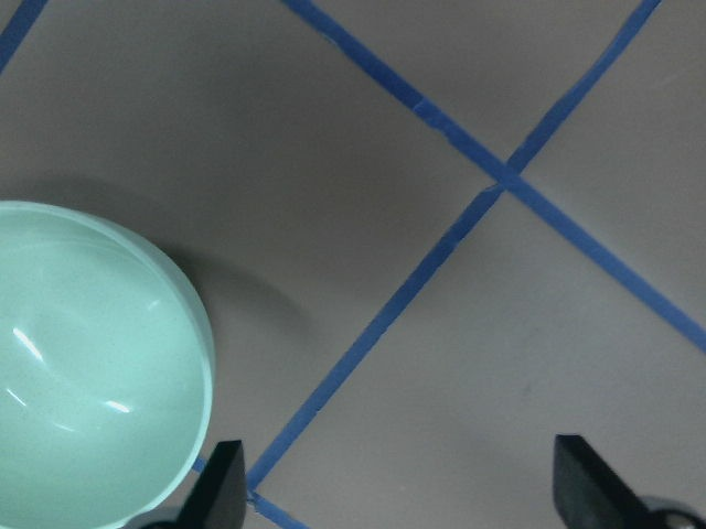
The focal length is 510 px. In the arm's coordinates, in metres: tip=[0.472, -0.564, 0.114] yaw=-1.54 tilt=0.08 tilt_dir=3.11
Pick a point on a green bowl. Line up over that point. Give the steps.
Green bowl: pixel (108, 363)
Going straight down, the gripper lands at: (380, 335)
Offset right in the image ~ -0.140 m
Offset up in the image ~ -0.011 m
Image right, in the arm's axes = (cos(yaw), sin(yaw)) = (cos(-1.54), sin(-1.54)) = (0.031, -1.000)
Image up, in the arm's axes = (-sin(yaw), cos(yaw)) = (1.000, 0.031)
Move = offset right * image right + offset up * image up = -0.140 * (0.031, -1.000) + (-0.011) * (1.000, 0.031) = (-0.015, 0.140) m
Target = tip + move = (0.472, -0.564) + (-0.015, 0.140) = (0.457, -0.424) m
Length of the move = sqrt((-0.015)**2 + 0.140**2) = 0.141 m
Lined up to begin with (within 0.02 m)? 0.141 >= 0.02, so no
